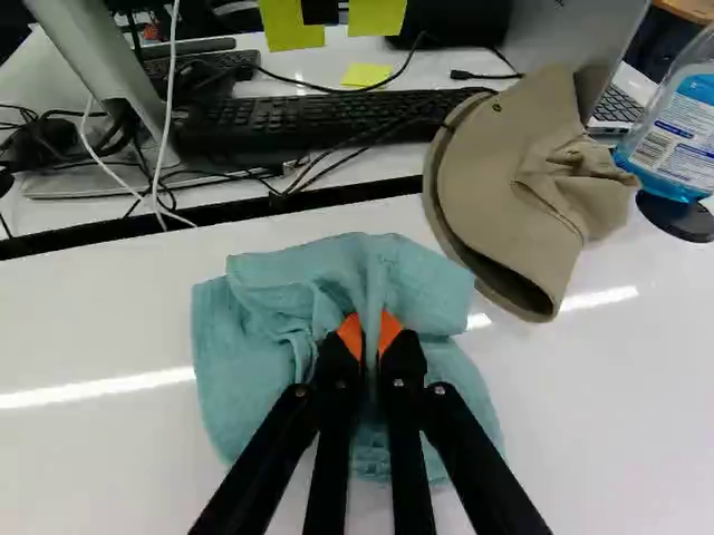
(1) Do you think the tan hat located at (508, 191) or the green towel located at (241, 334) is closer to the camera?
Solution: The green towel
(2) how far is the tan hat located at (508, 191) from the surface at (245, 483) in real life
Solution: 31.2 cm
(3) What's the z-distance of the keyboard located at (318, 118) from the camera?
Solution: 33.0 cm
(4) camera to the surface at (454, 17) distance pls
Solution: 49.7 cm
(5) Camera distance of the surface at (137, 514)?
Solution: 15.1 cm
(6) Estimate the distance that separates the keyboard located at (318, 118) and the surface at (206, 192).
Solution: 16.1 cm
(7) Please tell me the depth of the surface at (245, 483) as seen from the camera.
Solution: 8.7 cm
